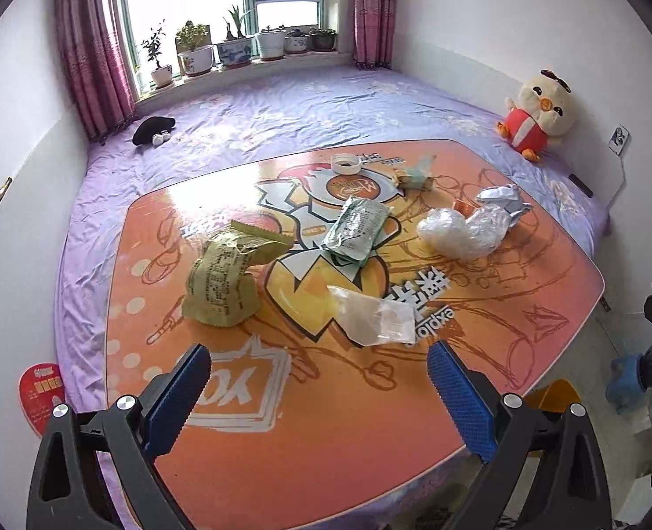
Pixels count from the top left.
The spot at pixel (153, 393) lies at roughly 6.9 cm from the camera.
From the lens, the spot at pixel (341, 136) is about 93.2 cm away.
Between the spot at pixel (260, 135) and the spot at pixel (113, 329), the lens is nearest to the spot at pixel (113, 329).
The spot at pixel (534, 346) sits 17.4 cm from the camera.
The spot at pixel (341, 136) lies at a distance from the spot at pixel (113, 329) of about 95.9 cm.
